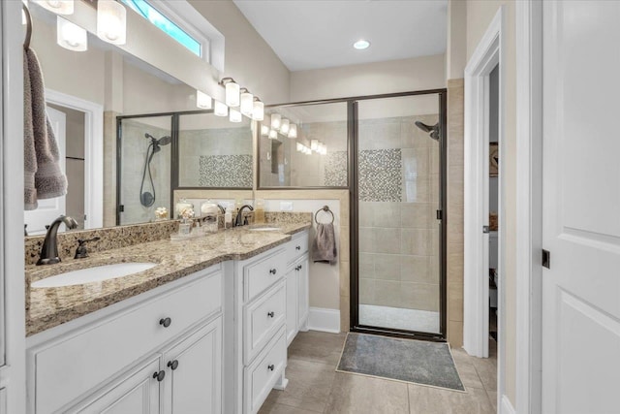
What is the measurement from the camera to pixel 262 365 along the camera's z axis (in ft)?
4.94

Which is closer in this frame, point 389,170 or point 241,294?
point 241,294

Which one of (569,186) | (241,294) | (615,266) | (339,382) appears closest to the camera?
(615,266)

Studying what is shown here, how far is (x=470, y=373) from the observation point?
6.41 feet

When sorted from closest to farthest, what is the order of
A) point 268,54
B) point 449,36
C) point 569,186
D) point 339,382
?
point 569,186
point 339,382
point 449,36
point 268,54

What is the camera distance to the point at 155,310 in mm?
898

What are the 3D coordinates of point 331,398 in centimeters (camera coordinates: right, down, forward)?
(12, 108, 172)

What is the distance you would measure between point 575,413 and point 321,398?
116 cm

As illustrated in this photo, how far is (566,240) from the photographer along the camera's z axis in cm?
103

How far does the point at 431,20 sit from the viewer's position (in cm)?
261

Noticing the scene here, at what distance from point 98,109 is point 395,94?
82.7 inches

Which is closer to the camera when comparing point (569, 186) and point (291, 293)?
point (569, 186)

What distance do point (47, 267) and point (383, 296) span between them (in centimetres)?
232

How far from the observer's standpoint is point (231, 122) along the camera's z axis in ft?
7.86

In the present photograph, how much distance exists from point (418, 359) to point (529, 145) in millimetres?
1618

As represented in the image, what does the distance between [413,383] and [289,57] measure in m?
3.17

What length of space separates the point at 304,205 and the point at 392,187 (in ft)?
2.55

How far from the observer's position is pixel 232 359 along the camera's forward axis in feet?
4.20

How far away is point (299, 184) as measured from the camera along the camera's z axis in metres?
2.81

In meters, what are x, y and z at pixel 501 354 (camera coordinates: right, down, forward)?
(0.96, 0.74, 1.51)

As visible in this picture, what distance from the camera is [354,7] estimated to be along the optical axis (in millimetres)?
2428

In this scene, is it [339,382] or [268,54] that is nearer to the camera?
[339,382]

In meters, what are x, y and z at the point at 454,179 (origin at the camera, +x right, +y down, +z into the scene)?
(1.09, -0.20, 2.28)
